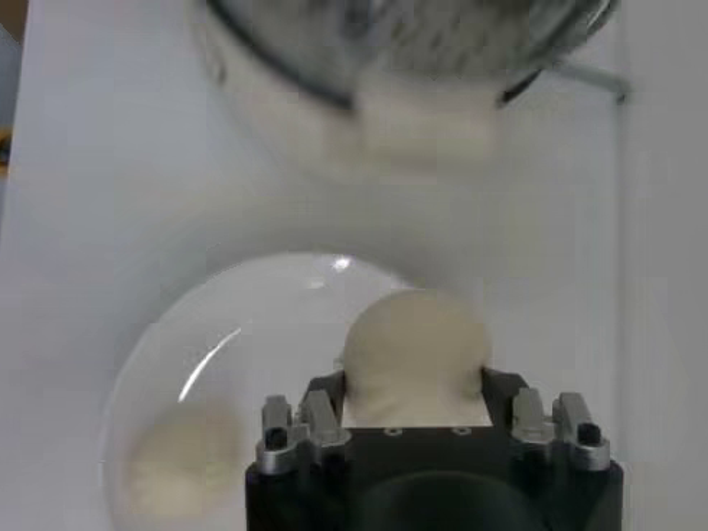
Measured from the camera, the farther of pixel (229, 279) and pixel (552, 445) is pixel (229, 279).
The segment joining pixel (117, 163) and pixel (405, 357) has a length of 312mm.
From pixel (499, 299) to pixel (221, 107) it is 322mm.
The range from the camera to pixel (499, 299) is 479mm.
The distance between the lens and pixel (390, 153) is 260mm.
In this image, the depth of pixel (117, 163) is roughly 410mm.
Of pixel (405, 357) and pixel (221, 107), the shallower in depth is pixel (405, 357).
